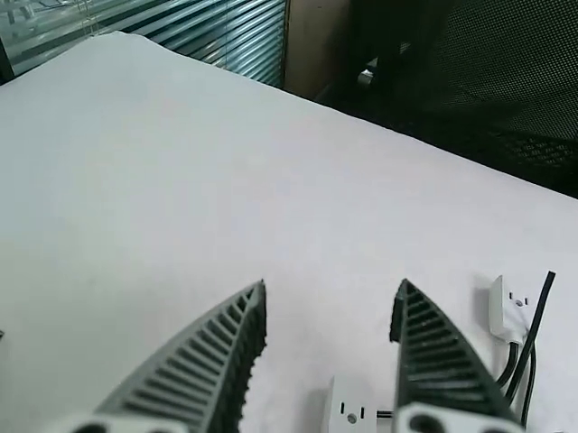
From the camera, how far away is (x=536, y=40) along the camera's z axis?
484mm

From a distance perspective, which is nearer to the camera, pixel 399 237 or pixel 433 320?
pixel 433 320

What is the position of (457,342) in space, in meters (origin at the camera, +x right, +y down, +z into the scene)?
(0.040, 0.029, 0.097)

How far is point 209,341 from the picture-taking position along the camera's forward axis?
0.100 meters

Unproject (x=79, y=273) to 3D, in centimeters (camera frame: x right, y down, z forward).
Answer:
(-16.3, 4.3, 31.7)

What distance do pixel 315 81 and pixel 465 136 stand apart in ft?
1.347

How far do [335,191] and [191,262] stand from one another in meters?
0.162

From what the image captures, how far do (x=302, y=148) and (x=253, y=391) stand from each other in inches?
10.83

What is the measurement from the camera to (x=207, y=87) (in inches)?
21.11

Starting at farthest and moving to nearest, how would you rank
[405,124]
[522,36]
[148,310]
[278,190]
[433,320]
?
[405,124]
[522,36]
[278,190]
[148,310]
[433,320]

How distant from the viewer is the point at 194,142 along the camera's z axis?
449 millimetres

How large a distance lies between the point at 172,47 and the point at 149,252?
0.518m

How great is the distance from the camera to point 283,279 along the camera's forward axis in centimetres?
33.1

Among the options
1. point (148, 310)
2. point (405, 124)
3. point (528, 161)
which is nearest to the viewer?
point (148, 310)

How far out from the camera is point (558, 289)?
34.9 cm

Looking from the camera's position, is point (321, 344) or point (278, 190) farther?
point (278, 190)

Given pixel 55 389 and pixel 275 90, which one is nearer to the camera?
pixel 55 389

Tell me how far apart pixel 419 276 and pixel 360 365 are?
101mm

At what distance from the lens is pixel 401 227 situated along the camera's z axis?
385 mm

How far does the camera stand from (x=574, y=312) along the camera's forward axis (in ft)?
1.094

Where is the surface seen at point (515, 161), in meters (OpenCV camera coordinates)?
(0.317, -0.080, 0.576)

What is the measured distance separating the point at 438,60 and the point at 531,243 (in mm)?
305

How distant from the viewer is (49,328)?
283mm
